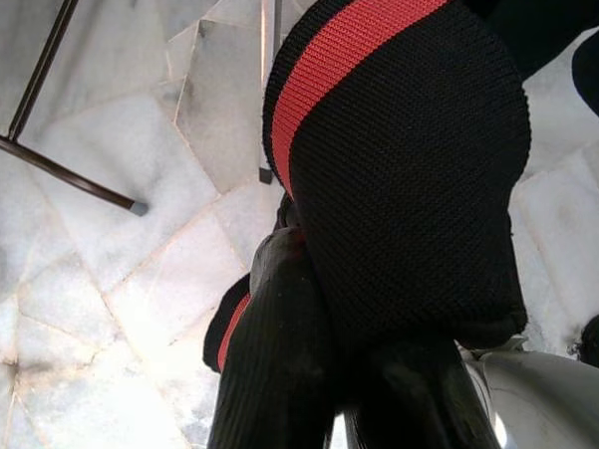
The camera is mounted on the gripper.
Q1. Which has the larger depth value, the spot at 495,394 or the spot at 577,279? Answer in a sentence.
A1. Measured from the camera, the farther of the spot at 495,394 and the spot at 577,279 is the spot at 577,279.

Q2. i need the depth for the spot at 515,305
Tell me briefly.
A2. The spot at 515,305 lies at roughly 0.06m from the camera.

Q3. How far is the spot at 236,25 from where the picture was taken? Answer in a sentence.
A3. Relative to the camera, the spot at 236,25 sits at a depth of 0.74m.

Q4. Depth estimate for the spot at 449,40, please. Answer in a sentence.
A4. Seen from the camera, the spot at 449,40 lies at a depth of 0.06m.

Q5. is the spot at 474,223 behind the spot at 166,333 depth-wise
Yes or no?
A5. No.

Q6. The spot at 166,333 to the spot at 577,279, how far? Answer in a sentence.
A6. A straight line from the spot at 166,333 to the spot at 577,279 would be 0.68m long.

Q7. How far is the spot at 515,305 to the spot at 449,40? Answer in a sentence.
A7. The distance from the spot at 515,305 to the spot at 449,40 is 0.04m.

